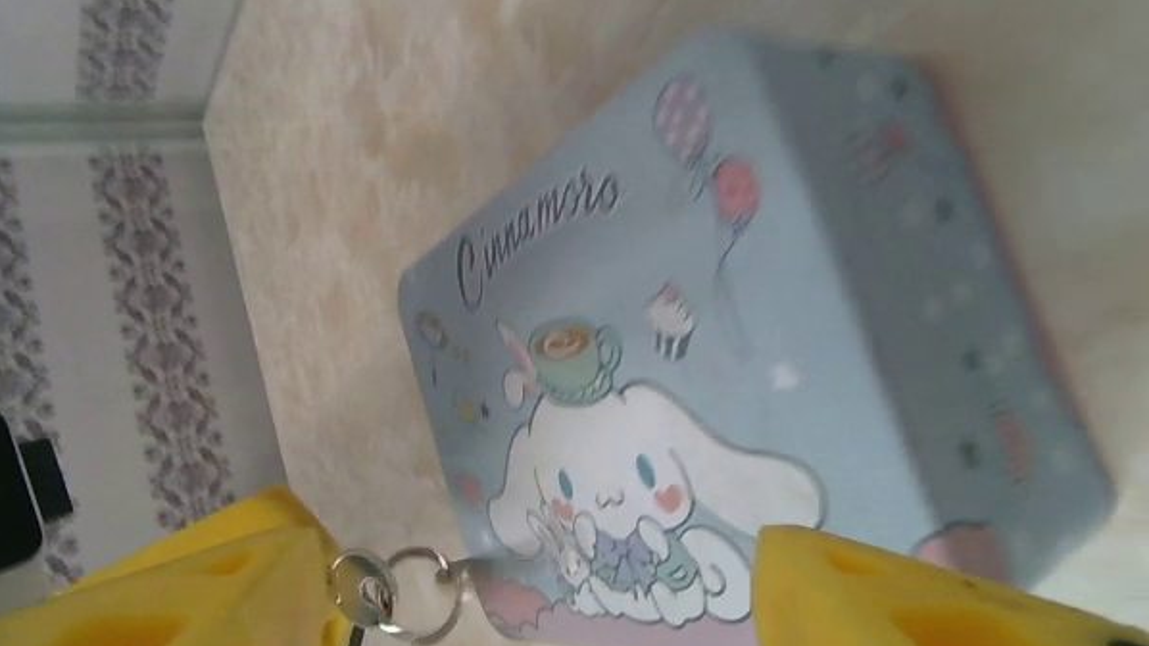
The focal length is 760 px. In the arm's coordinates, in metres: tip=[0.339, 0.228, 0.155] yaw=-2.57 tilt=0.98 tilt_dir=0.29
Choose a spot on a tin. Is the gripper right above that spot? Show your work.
Tin: pixel (746, 348)
Spot straight below the gripper: (863, 427)
Offset right in the image: about -0.026 m
Offset up in the image: about 0.008 m
Image right, in the arm's axes = (cos(yaw), sin(yaw)) = (cos(-2.57), sin(-2.57)) = (-0.841, -0.541)
Image up, in the arm's axes = (-sin(yaw), cos(yaw)) = (0.541, -0.841)
Move = offset right * image right + offset up * image up = -0.026 * (-0.841, -0.541) + 0.008 * (0.541, -0.841) = (0.026, 0.007) m
New position = tip + move = (0.339, 0.228) + (0.026, 0.007) = (0.365, 0.235) m
Length of the move = sqrt(0.026^2 + 0.007^2) = 0.027 m
Lined up (within 0.02 m)? 0.027 >= 0.02, so no
